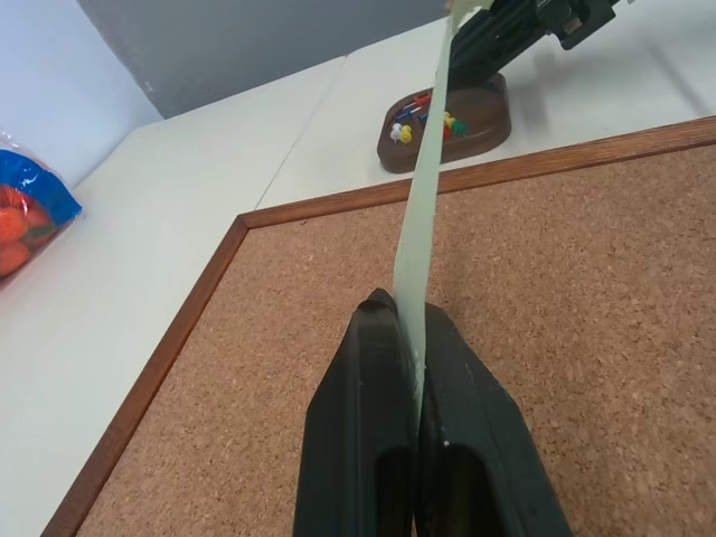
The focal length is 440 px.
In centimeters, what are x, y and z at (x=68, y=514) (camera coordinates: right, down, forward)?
(-12.0, 10.0, 18.1)

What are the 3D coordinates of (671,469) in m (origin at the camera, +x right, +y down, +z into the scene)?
(0.080, 0.051, 0.113)

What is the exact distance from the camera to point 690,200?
0.168 meters

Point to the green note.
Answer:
(431, 167)

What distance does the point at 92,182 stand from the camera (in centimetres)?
60.7

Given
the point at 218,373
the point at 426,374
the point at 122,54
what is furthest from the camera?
the point at 122,54

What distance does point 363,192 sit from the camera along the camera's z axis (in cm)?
26.2

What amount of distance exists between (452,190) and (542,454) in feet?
0.466

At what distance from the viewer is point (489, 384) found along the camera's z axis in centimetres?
6.9

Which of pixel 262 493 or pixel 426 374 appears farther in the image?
pixel 262 493

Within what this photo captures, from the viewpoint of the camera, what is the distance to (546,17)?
0.786ft

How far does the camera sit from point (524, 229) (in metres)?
0.192

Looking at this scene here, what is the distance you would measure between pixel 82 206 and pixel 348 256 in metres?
0.462

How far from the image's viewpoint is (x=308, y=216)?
10.78 inches

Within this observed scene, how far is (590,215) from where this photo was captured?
0.183m

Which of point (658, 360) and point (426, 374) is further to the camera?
point (658, 360)

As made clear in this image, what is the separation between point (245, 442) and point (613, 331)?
0.139m

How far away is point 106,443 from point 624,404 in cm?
21.1
